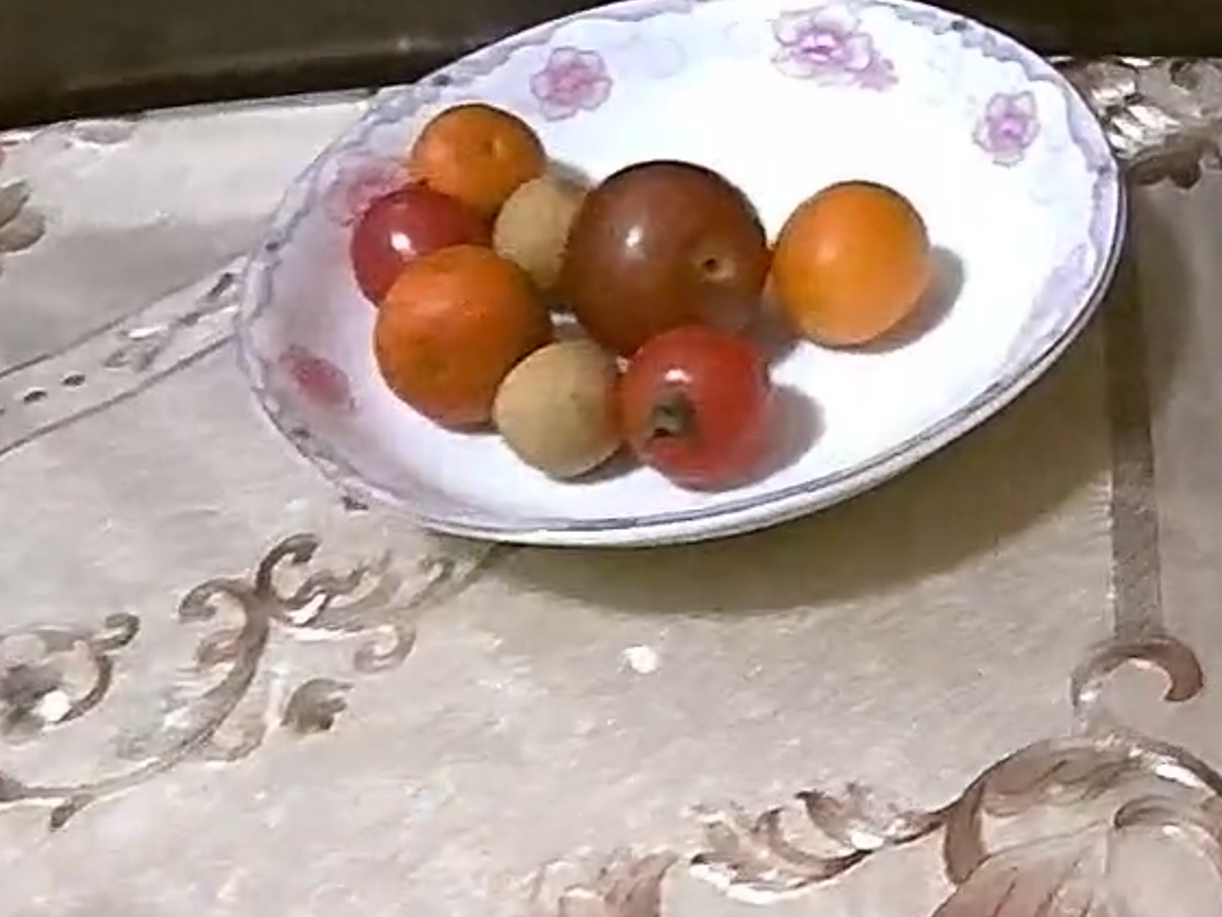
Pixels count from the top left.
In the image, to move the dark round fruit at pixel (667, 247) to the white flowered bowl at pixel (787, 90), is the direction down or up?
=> Up.
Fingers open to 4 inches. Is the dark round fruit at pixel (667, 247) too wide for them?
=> No.
